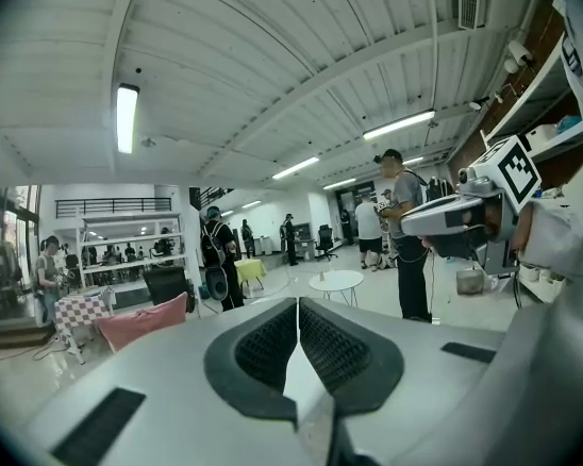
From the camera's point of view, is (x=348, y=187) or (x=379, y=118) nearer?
(x=379, y=118)

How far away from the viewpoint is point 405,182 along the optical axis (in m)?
1.133

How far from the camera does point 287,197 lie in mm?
5540

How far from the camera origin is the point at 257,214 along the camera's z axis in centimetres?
601.8

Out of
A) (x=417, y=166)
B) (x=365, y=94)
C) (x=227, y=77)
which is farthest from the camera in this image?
(x=417, y=166)

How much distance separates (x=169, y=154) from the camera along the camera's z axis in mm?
2527

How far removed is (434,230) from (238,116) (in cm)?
273.2

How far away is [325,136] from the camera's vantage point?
3.044 metres

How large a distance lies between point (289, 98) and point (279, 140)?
129.6cm

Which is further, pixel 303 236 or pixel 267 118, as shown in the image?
pixel 303 236

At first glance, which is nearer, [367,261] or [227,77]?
[227,77]

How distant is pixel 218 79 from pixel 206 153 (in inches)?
72.20

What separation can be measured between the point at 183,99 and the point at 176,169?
222.9 cm

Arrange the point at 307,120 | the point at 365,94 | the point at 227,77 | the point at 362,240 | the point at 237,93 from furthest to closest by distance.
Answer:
the point at 362,240 → the point at 307,120 → the point at 365,94 → the point at 237,93 → the point at 227,77

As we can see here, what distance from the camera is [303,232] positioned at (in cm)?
552.1

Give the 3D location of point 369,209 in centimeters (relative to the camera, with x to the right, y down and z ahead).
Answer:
(168.5, -50.0, 323.9)

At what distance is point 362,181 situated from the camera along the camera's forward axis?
521.3 centimetres

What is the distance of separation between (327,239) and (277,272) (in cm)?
209.7

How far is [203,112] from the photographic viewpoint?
174.7 centimetres

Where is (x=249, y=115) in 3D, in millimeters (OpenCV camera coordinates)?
(-651, -1766, 2048)

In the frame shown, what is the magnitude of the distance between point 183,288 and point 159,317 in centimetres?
108.4

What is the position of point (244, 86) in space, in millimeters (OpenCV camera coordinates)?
(-597, -1770, 1488)

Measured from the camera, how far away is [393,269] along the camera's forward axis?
10.422ft
